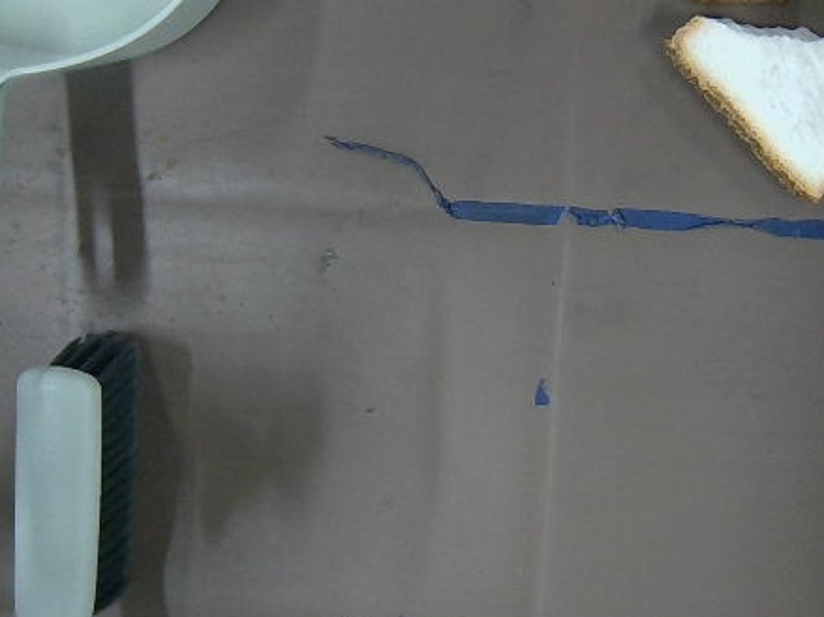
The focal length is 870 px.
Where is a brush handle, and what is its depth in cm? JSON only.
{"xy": [59, 400], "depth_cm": 40.6}
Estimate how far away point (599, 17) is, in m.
0.434
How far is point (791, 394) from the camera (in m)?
0.470
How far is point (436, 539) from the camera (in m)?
0.483
